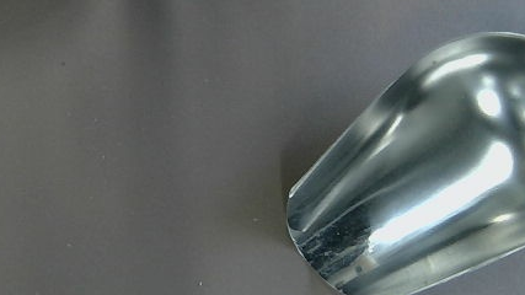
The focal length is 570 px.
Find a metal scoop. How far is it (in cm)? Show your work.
Location: (469, 162)
Edge pixels: (413, 67), (496, 258)
Apparent span = sqrt((496 - 413)^2 + (258 - 67)^2) = 208 px
True span: about 10.1 cm
Distance = focal length * true span / apparent span = 570 * 10.1 / 208 = 27.7 cm
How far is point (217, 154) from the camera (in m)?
0.299
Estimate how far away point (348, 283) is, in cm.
28.6
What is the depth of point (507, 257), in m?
0.288
